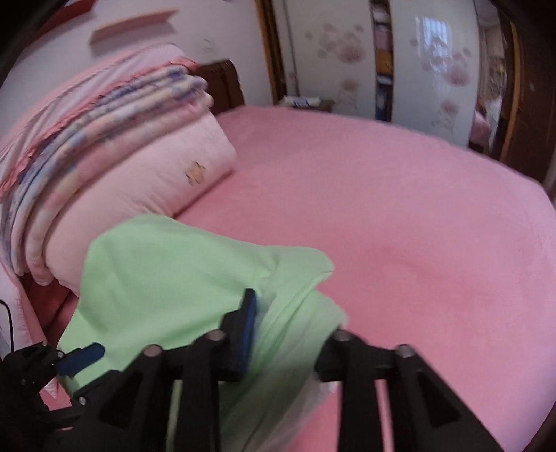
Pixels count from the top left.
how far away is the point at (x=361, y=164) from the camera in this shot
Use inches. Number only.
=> 24.3
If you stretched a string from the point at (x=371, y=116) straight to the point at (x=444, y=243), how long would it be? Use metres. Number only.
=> 1.481
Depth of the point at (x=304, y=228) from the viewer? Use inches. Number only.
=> 18.0
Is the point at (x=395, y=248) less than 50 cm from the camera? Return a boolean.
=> true
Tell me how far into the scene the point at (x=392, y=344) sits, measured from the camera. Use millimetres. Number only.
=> 264
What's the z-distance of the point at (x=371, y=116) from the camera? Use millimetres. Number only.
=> 1394
